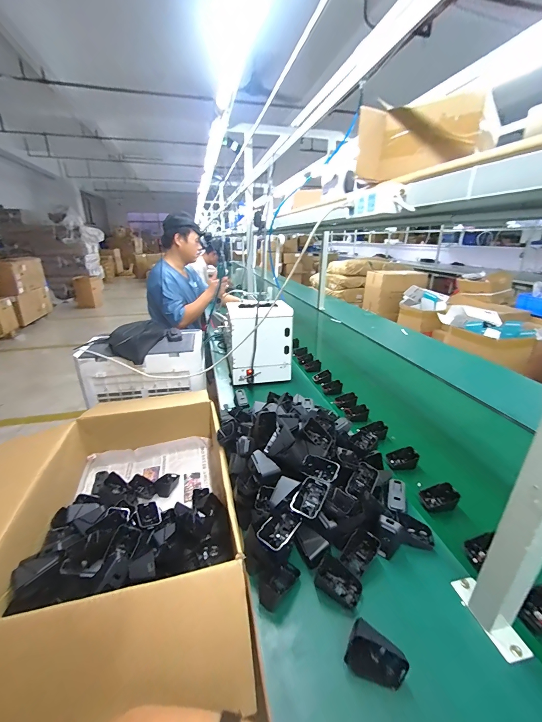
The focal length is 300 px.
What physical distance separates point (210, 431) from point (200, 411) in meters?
0.073

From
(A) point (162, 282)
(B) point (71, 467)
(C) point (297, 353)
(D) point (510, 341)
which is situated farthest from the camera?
(D) point (510, 341)

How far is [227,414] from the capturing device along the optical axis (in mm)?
885

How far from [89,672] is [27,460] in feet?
1.354

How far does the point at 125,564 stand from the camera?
499mm

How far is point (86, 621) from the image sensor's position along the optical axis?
373 millimetres

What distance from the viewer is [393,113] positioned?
0.613m

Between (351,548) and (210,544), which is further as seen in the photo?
(210,544)

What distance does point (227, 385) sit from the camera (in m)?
1.150

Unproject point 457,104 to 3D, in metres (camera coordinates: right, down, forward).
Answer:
(0.336, -0.462, 0.547)

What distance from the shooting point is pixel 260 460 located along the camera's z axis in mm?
591

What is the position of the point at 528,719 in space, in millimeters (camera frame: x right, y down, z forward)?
(331, 460, 391)

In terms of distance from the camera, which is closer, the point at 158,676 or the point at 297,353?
the point at 158,676

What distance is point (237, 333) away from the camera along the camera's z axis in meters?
1.047

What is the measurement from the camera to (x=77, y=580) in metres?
0.479

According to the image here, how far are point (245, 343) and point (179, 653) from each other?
81.5 centimetres

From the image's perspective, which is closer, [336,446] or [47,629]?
[47,629]

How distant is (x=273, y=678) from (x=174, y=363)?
878 millimetres

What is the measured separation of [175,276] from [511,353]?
213.9cm

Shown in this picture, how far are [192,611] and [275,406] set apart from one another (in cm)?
43.9

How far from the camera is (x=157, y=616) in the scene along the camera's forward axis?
39.5 cm

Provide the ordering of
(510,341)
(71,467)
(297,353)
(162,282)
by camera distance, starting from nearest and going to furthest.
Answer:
(71,467) → (297,353) → (162,282) → (510,341)

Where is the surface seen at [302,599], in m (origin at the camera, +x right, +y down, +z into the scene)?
(0.048, 0.364, 0.465)
